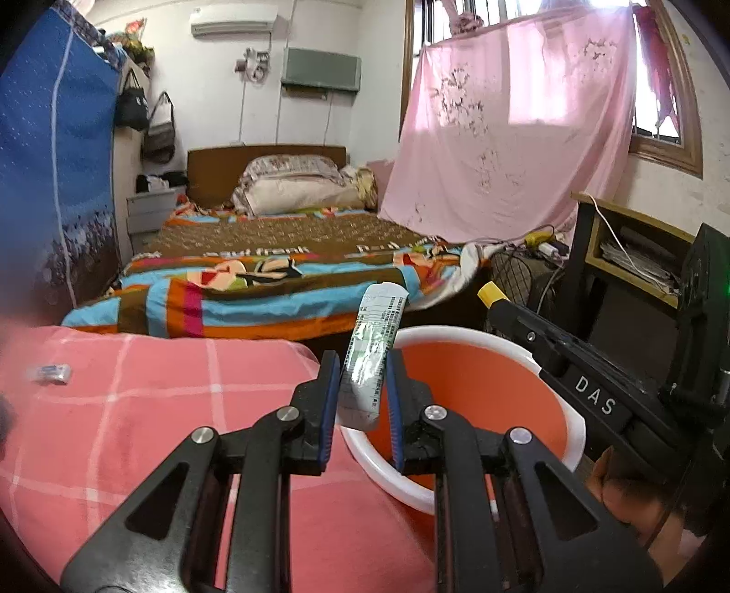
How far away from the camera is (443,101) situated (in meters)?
1.264

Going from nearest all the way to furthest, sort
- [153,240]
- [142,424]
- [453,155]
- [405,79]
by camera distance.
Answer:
[142,424], [153,240], [453,155], [405,79]

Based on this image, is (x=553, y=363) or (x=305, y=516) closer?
(x=553, y=363)

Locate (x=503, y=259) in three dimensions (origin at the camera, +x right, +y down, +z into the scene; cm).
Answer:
(40.5, -9.0, 72.0)

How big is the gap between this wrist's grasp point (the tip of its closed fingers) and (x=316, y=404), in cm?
5.0

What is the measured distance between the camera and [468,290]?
74.1cm

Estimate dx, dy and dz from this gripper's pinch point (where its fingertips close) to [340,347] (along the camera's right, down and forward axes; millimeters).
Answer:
(-44, 90, 484)

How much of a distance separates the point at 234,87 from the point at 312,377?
103.12 inches

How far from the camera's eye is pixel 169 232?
121.5 cm

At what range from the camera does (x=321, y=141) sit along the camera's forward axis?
231.3 centimetres

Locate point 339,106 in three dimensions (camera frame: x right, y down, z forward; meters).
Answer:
(-0.191, -1.733, 2.234)

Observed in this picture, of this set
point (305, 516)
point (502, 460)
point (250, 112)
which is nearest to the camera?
point (502, 460)

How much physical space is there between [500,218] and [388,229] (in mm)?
564

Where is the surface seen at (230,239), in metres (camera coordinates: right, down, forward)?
(-0.574, -0.228, 1.142)

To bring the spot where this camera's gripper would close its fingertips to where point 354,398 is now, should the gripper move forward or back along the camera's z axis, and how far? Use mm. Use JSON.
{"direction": "back", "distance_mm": 21}

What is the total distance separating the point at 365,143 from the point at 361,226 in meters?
1.179

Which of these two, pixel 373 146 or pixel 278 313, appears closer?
pixel 278 313

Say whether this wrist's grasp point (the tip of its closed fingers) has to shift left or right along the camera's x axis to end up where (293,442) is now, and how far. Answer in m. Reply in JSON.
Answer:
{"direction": "left", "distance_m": 0.018}

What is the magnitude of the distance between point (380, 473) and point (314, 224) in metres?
1.405

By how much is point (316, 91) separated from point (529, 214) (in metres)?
2.197

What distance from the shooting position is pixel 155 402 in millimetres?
171

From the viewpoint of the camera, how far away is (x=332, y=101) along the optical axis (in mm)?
2191

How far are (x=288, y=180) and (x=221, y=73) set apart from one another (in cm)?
134.9

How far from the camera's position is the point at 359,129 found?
2.239 meters

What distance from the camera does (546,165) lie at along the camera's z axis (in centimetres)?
81.6

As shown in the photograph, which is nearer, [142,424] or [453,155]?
[142,424]

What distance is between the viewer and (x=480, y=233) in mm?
1186
